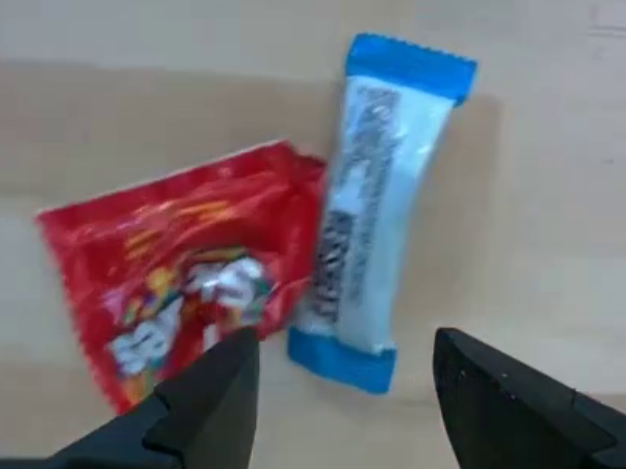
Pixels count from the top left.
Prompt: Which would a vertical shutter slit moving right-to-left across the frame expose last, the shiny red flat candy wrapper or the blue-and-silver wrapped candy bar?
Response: The shiny red flat candy wrapper

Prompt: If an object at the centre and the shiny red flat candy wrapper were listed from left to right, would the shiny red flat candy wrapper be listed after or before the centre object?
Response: Before

